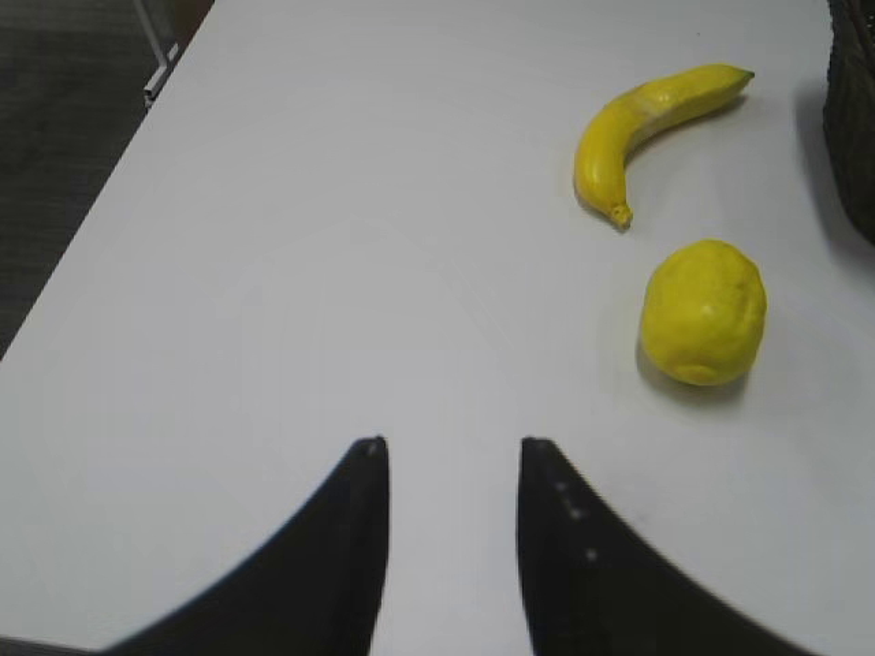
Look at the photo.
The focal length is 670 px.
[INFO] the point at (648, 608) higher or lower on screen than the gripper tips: Lower
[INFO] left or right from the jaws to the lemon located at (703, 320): Right
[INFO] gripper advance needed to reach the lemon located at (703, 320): 22.8cm
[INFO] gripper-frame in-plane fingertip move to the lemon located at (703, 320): Right by 13.4cm, then down by 5.7cm
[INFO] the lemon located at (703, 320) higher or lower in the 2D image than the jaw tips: Higher
